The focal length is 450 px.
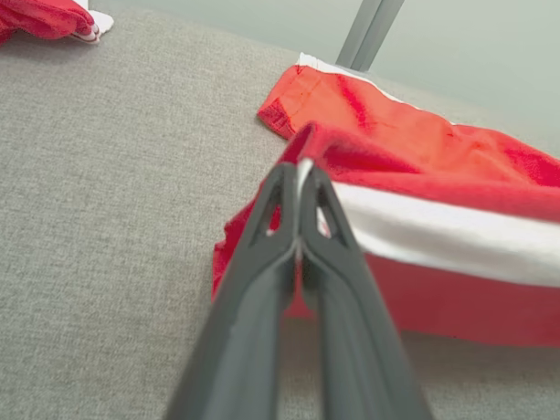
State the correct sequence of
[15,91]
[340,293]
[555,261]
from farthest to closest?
1. [15,91]
2. [555,261]
3. [340,293]

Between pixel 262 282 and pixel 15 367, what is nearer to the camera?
pixel 262 282

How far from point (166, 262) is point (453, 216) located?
13.2cm

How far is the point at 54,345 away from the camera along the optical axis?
169 millimetres

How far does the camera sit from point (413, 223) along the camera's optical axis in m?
0.115

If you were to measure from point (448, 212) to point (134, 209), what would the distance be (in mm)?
152

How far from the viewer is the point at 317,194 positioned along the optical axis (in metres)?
0.091

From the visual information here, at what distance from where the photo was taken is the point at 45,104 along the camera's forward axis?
24.6 cm

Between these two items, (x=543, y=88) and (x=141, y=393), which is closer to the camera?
(x=141, y=393)

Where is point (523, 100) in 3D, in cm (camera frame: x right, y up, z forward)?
(47.3, 21.2, 84.4)

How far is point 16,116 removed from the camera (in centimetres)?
23.4

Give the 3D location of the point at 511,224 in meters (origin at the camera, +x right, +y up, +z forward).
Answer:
(0.065, -0.004, 0.126)

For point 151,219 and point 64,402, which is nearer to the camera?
point 64,402

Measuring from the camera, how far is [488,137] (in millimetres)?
359

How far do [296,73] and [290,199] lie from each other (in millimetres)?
293

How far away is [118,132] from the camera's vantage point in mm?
250

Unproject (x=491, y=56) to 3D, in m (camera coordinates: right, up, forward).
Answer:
(0.381, 0.276, 0.771)

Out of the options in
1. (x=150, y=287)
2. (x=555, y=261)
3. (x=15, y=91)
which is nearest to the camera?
(x=555, y=261)

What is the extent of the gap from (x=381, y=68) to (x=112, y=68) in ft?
1.901

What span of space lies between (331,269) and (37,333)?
0.462 feet

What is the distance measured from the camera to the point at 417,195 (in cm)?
11.8

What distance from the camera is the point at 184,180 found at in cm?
24.2

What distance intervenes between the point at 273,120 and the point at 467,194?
0.193m
